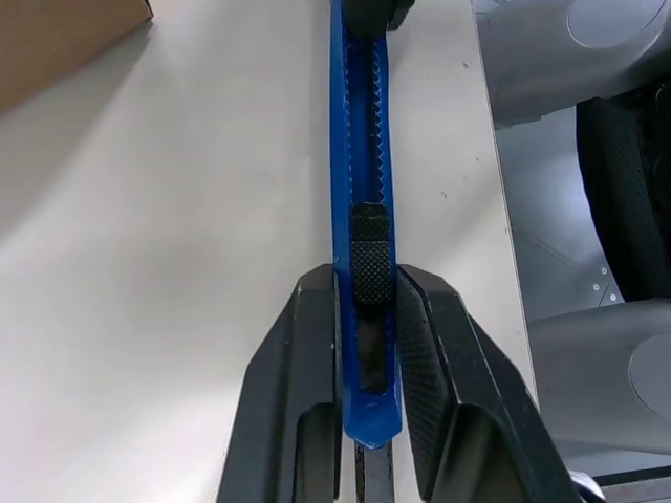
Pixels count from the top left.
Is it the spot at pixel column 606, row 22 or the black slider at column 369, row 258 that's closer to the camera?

The black slider at column 369, row 258.

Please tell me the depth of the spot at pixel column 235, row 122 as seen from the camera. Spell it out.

Twelve centimetres.

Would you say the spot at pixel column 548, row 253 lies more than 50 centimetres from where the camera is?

Yes.

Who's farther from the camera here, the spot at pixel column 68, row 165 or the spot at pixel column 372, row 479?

The spot at pixel column 68, row 165.

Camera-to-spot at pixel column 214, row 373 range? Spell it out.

Ten centimetres.

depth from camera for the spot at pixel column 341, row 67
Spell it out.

Eleven centimetres.

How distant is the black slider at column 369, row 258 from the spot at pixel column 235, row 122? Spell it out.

Six centimetres.

